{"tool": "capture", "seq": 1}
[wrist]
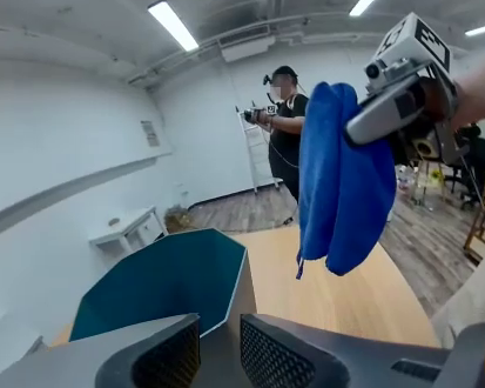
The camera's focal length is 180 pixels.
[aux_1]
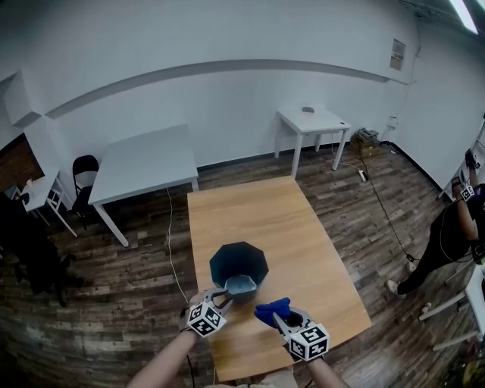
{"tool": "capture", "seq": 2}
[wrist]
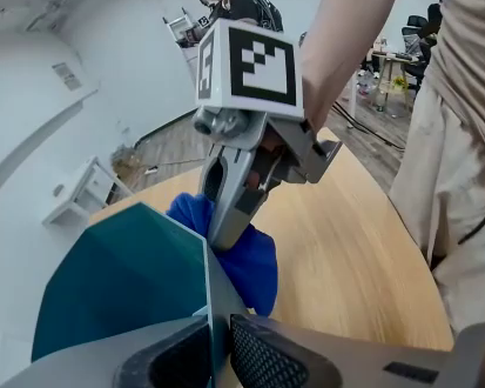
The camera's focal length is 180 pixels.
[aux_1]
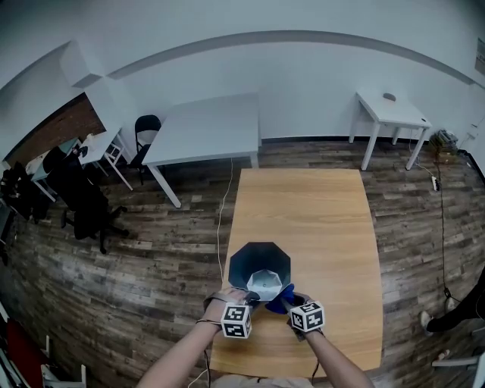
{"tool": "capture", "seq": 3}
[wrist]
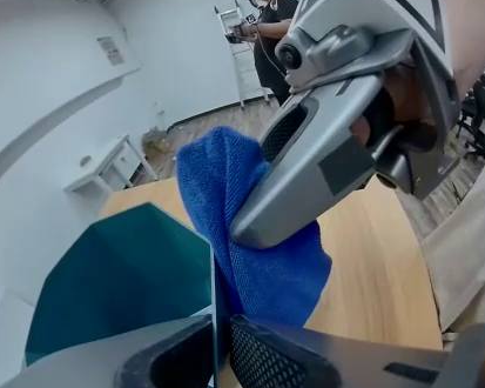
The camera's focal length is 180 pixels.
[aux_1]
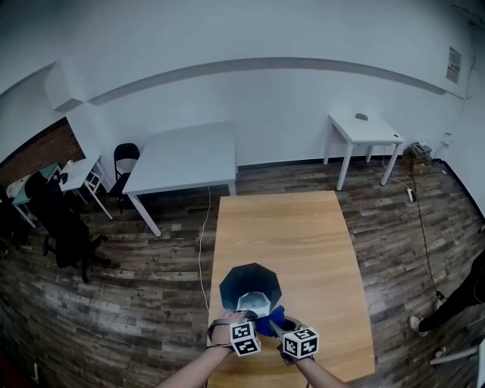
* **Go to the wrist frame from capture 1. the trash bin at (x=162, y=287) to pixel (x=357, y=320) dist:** 450 millimeters
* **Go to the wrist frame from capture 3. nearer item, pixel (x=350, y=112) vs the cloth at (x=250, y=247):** Pixel (x=350, y=112)
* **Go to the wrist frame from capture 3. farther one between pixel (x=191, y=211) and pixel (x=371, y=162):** Pixel (x=191, y=211)
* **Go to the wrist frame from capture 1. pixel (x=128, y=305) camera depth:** 235 millimeters
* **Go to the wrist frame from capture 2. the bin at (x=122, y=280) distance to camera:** 173 millimeters
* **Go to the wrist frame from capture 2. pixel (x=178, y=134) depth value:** 3200 millimeters
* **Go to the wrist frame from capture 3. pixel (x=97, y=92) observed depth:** 2081 millimeters
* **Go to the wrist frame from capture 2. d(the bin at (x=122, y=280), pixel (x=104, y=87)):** 4320 millimeters
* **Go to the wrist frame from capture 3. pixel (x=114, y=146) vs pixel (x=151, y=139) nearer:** Pixel (x=114, y=146)
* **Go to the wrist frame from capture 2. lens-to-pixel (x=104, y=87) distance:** 2801 millimeters
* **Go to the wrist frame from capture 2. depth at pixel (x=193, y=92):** 3406 millimeters
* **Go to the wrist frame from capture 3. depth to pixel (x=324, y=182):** 95 millimeters
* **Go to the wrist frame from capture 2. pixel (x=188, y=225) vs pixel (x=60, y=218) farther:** Pixel (x=60, y=218)
